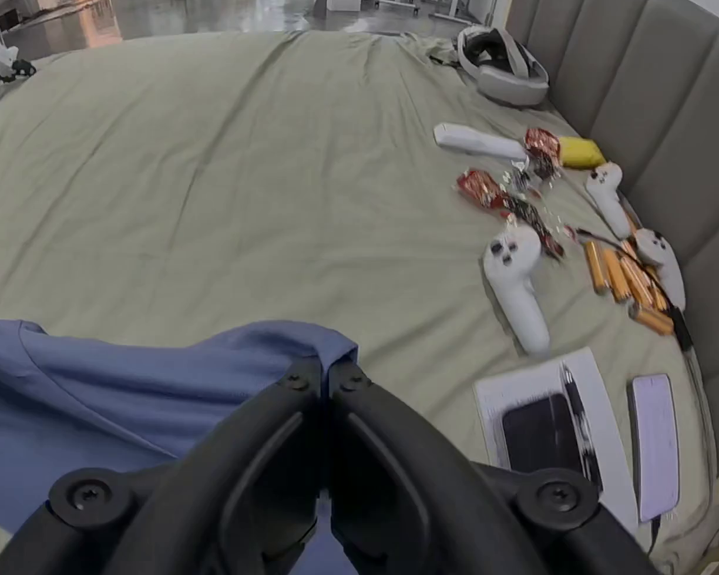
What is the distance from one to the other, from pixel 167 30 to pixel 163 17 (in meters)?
0.62

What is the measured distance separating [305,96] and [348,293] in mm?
376

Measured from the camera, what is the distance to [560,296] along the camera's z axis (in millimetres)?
341

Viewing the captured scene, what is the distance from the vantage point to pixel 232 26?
85.03 inches

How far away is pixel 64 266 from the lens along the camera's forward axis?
0.27 meters

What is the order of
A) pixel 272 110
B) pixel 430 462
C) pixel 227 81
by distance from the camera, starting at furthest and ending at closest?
pixel 227 81, pixel 272 110, pixel 430 462

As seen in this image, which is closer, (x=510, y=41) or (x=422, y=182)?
(x=422, y=182)

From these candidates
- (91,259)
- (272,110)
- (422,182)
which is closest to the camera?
(91,259)

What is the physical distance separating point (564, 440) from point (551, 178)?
0.37m

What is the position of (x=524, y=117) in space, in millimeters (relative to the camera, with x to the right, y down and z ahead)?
(324, -304, 533)

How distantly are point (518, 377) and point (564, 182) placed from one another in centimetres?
33.7

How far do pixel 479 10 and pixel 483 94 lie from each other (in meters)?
3.36

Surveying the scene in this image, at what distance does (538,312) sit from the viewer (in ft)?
0.98

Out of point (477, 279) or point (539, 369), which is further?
point (477, 279)

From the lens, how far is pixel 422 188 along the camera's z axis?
0.40 metres

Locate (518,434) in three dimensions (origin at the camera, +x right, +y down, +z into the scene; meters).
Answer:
(0.136, 0.130, 0.255)

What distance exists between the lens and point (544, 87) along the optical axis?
52.4cm

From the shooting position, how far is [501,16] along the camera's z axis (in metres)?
2.18

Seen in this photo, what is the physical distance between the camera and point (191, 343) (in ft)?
0.86

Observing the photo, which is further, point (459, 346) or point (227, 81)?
point (227, 81)

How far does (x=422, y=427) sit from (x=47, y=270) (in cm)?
40.3

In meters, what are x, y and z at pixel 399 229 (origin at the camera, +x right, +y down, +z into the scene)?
(0.044, -0.062, 0.360)

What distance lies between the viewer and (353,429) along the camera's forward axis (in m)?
0.08
